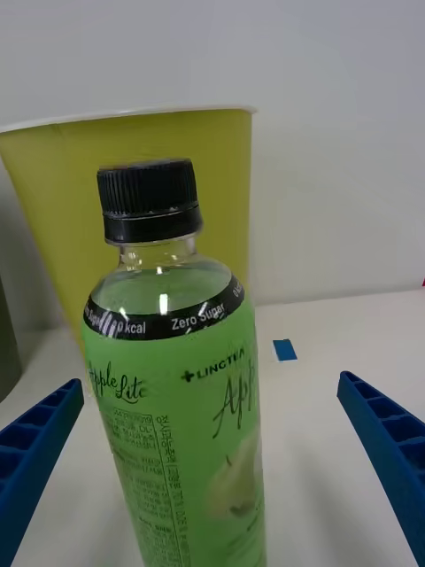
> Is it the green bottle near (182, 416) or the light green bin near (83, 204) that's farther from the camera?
The light green bin, by depth.
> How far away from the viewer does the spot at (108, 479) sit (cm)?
Approximately 24.0 cm.
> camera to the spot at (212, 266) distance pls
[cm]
About 11.5 cm.
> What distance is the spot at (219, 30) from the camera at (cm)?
About 33.3 cm.
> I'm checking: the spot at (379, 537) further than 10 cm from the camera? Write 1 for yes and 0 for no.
1
